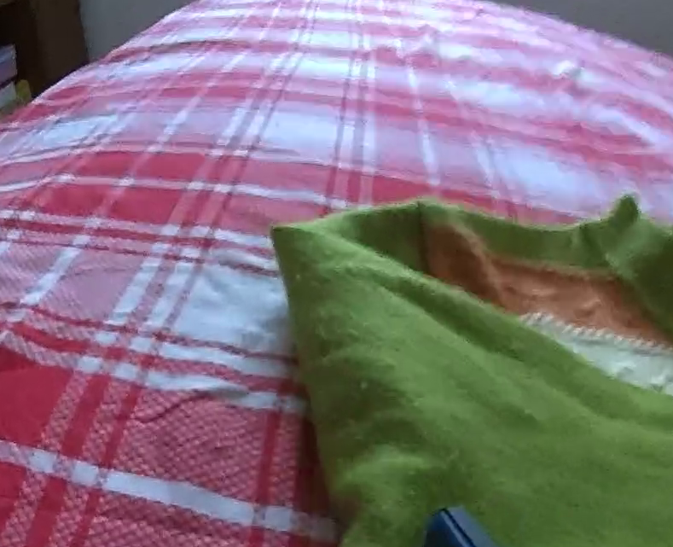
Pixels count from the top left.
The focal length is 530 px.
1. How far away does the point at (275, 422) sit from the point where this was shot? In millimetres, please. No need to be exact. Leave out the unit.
159
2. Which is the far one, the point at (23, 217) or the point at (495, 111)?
point at (495, 111)
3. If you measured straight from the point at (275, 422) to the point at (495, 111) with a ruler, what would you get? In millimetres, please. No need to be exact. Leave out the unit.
352
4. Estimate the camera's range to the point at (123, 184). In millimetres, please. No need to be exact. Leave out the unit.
256
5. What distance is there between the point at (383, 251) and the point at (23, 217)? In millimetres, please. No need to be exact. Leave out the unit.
176
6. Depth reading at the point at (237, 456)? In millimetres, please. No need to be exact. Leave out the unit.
147
